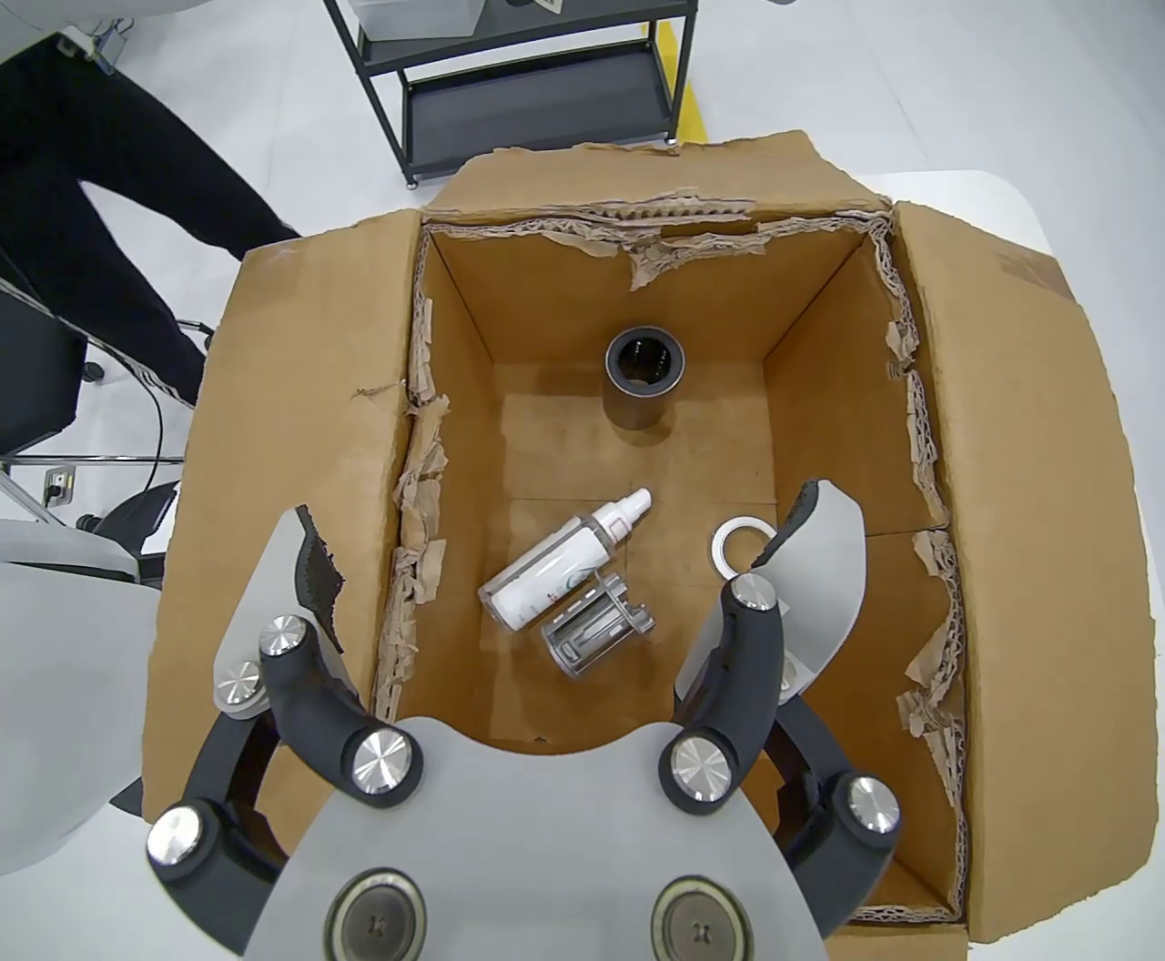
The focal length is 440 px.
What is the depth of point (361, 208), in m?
1.295
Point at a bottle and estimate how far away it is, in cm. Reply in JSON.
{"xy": [564, 559], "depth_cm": 29.5}
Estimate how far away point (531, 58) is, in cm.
123.9
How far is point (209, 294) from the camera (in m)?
1.252
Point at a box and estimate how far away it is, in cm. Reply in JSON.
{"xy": [912, 359], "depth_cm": 18.3}
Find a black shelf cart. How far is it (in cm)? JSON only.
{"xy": [604, 95], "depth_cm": 124.0}
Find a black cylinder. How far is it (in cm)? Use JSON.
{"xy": [644, 359], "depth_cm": 29.6}
